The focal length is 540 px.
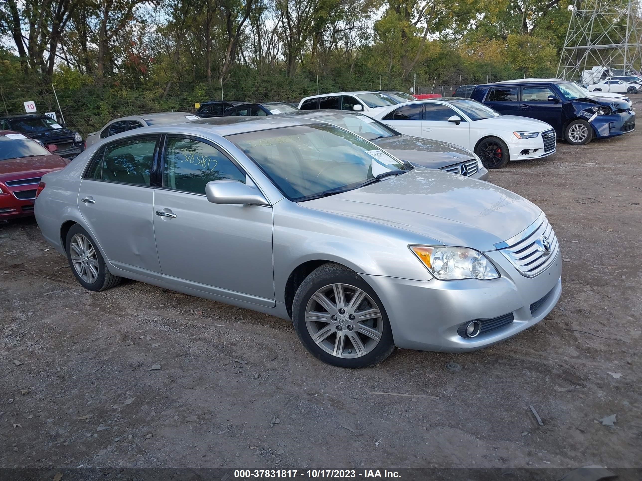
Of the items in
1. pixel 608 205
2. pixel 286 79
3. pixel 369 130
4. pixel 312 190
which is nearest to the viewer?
pixel 312 190

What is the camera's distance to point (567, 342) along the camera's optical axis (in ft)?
12.5

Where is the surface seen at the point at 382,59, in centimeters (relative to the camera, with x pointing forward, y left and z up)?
(3475, -394, 1161)

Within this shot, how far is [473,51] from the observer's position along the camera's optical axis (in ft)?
156

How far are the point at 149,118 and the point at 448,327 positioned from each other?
9.98 metres

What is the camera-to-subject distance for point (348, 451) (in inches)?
112

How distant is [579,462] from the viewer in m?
2.67

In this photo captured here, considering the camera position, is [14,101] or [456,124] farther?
[14,101]

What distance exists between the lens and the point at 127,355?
4086mm

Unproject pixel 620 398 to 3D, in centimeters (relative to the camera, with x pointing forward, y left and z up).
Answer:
(316, -174, -92)

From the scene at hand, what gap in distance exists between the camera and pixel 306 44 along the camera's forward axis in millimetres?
30922

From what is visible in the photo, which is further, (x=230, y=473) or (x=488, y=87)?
(x=488, y=87)

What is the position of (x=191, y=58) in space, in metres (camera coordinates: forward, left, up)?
(26.23, 6.26, 8.81)

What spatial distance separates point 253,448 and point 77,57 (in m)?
23.3

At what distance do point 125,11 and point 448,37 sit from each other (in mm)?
24309

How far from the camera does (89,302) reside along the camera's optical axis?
17.0 feet

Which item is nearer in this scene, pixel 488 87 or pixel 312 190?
pixel 312 190

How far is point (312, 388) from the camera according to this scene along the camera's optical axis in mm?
3482

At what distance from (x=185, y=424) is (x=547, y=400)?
213cm

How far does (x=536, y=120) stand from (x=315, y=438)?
10.4 metres

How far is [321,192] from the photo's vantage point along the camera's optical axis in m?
3.96

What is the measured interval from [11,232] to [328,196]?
6358mm

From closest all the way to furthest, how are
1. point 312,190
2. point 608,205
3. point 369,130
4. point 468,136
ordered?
point 312,190
point 608,205
point 369,130
point 468,136
